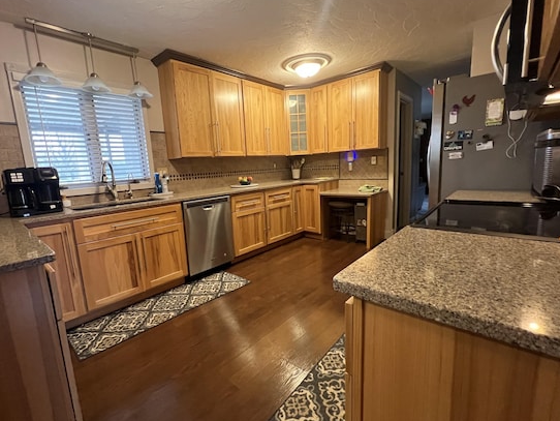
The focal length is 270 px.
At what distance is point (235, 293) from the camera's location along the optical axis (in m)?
2.46

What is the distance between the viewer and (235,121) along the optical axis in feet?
11.3

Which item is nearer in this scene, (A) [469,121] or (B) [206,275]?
(A) [469,121]

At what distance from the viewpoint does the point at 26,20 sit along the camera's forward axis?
1936 millimetres

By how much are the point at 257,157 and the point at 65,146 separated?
2.48m

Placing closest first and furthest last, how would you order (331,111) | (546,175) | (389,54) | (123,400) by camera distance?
1. (123,400)
2. (546,175)
3. (389,54)
4. (331,111)

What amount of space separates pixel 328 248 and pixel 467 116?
6.80ft

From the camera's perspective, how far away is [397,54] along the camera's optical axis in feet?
10.5

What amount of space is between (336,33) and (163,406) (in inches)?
123

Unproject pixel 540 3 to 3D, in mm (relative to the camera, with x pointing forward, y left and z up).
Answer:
(672, -613, 490)

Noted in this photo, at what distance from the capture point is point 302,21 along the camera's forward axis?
2.29 meters

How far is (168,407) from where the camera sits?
1308 millimetres

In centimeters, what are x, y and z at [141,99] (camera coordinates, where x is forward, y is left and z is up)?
(275, 149, 118)

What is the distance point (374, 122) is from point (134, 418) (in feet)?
12.4

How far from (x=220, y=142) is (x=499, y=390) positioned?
3219 millimetres

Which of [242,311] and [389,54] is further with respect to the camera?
[389,54]

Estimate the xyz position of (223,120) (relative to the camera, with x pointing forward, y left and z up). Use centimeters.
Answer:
(329, 72, 112)

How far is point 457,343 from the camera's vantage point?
526 millimetres

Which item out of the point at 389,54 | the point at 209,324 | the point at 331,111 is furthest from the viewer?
the point at 331,111

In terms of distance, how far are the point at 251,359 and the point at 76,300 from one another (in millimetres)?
1386

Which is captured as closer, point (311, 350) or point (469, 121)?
point (311, 350)

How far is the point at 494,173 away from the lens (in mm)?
2269

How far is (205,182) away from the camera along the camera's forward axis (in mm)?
3451
